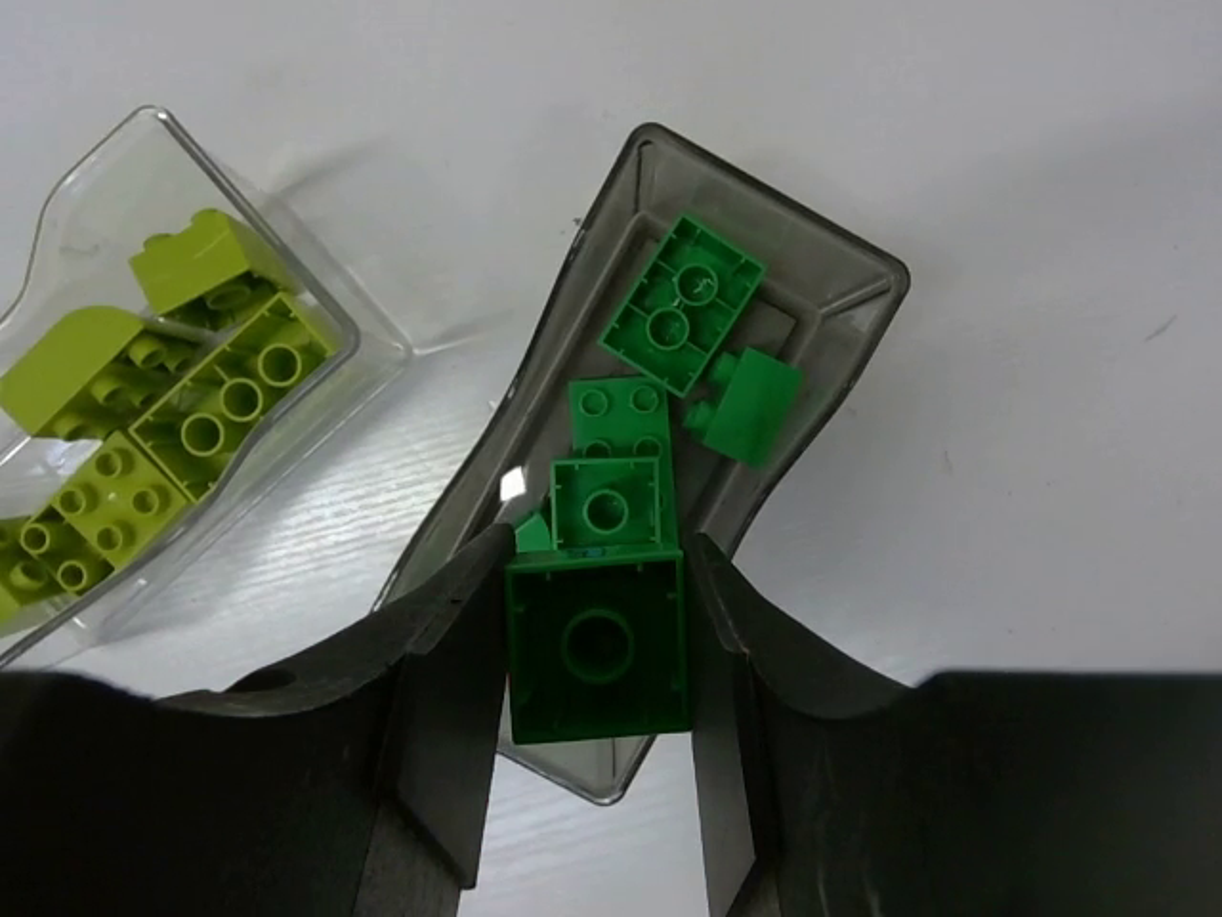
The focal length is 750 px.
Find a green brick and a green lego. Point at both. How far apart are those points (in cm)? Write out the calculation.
Green brick: pixel (596, 612), depth ≈ 12.8 cm
Green lego: pixel (697, 285), depth ≈ 23.2 cm
Offset in the image plane ≈ 8.3 cm
Depth offset = 23.2 - 12.8 = 10.4 cm
Total distance = sqrt(offset in the image plane^2 + depth offset^2) = sqrt(8.3^2 + 10.4^2) = 13.3 cm
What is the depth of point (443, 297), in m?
0.249
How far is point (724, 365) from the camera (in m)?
0.219
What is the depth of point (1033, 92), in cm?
25.0
